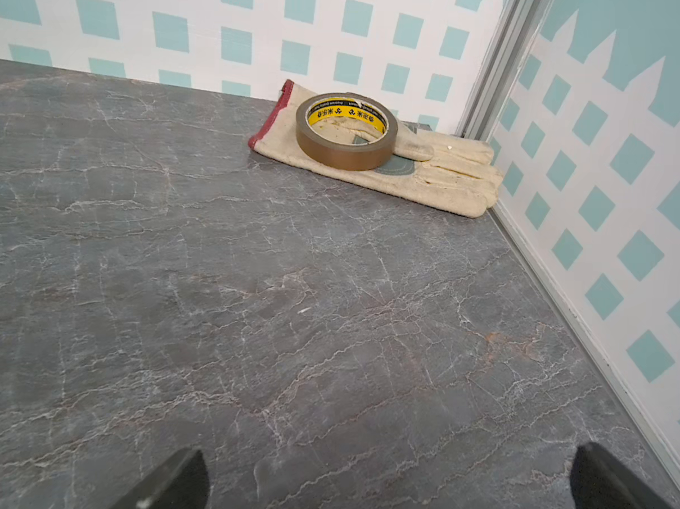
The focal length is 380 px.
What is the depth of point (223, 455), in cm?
17.3
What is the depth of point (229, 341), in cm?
21.2
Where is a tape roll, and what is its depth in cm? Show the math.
Position in the image: (351, 157)
Endpoints: (296, 121), (395, 140)
Size in the image = sqrt((395 - 296)^2 + (140 - 121)^2) = 101 px
Physical size ≈ 9.4 cm
Distance from the camera = focal length * physical size / size in the image = 380 * 9.4 / 101 = 35.4 cm
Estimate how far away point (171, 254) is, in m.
0.24
